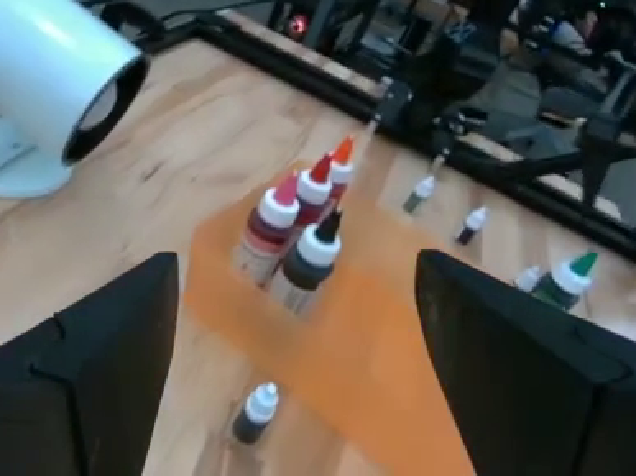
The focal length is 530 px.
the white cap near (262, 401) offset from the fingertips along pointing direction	0.159 m
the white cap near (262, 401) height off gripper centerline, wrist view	0.175 m down
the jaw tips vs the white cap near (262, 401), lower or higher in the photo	higher
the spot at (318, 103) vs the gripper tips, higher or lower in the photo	higher
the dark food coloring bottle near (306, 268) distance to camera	0.368 m
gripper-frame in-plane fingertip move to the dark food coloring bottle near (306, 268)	0.026 m to the right and 0.124 m down
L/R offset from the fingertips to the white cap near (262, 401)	0.005 m to the left
